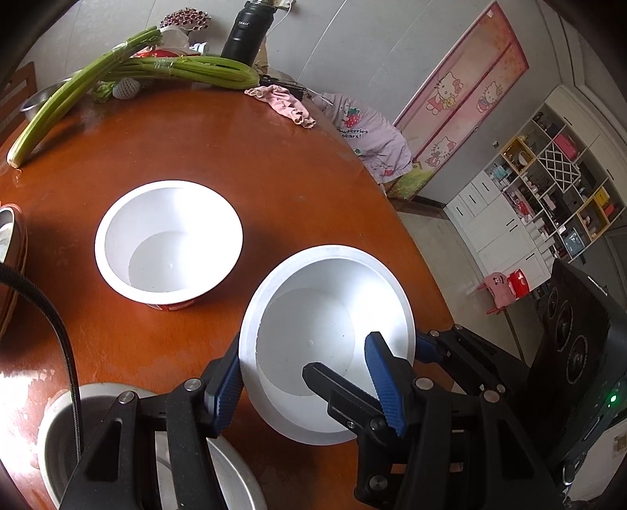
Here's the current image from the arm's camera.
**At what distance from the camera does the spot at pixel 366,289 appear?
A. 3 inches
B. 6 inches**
B

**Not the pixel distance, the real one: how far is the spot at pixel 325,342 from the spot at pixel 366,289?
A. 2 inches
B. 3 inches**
A

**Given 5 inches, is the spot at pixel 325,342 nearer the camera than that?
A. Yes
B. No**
B

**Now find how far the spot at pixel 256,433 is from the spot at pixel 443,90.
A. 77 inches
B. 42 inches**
A

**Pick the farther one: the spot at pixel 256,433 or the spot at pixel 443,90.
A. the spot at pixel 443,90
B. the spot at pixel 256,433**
A

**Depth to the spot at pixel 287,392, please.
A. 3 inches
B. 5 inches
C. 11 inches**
B

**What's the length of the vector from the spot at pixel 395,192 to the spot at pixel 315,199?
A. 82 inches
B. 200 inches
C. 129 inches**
A

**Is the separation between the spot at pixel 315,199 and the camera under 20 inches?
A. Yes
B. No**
A

